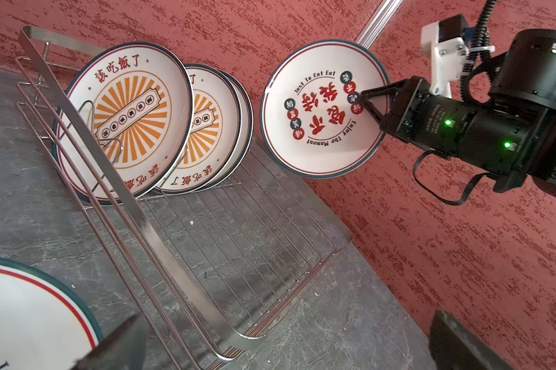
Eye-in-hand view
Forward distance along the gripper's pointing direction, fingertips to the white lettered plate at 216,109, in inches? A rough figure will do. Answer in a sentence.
The forward distance from the fingertips along the gripper's pointing direction to the white lettered plate at 216,109 is 13 in.
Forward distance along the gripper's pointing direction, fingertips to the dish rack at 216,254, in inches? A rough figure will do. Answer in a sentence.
The forward distance from the fingertips along the gripper's pointing direction to the dish rack at 216,254 is 10 in.
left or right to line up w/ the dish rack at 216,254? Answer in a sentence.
With the gripper as reference, the dish rack at 216,254 sits to the left.
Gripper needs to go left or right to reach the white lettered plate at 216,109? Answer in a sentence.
Horizontally, the white lettered plate at 216,109 is offset from the gripper to the left.
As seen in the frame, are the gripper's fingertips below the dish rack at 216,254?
Yes.
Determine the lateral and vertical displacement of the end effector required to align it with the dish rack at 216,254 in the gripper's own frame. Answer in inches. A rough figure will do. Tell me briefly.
You'd move 4 in left and 8 in down.
